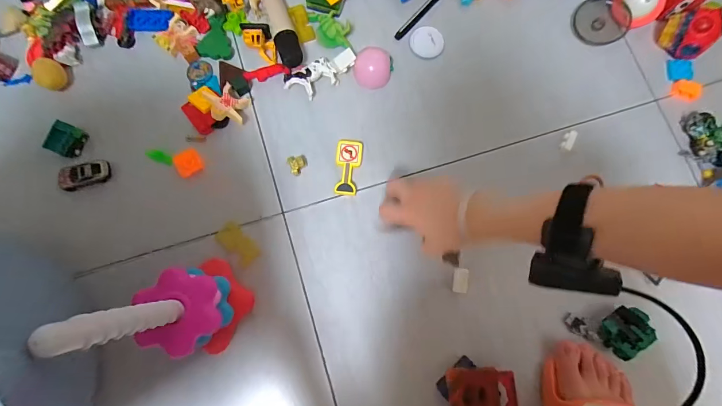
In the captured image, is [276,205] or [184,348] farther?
[276,205]

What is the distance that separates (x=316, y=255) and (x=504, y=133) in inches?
13.17

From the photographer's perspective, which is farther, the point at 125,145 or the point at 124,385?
the point at 125,145

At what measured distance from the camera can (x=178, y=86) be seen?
52.2cm

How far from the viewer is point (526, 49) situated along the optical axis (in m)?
0.551

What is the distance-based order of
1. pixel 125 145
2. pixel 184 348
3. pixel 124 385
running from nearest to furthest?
pixel 184 348 → pixel 124 385 → pixel 125 145

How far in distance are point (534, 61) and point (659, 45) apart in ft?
0.672

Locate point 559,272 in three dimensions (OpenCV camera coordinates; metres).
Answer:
(0.179, 0.063, 0.309)

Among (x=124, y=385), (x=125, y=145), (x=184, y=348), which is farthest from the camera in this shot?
(x=125, y=145)

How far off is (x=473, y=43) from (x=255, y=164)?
389mm

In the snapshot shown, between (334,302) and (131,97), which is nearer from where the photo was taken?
(334,302)

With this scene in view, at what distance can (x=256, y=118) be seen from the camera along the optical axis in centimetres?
51.8

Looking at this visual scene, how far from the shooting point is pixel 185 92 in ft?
1.718

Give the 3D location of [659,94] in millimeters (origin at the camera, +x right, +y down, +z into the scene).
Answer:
(468, -170, 537)

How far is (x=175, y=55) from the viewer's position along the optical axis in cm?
53.0

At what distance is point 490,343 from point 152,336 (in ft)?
1.337

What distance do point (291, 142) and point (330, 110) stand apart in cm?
7.6

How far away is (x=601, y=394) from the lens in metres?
0.418

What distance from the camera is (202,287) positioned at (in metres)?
0.382

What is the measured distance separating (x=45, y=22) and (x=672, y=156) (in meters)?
0.972

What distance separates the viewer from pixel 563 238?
0.922 feet

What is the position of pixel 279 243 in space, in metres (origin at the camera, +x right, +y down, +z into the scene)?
(-0.114, 0.057, 0.482)

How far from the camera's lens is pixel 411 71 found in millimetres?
532
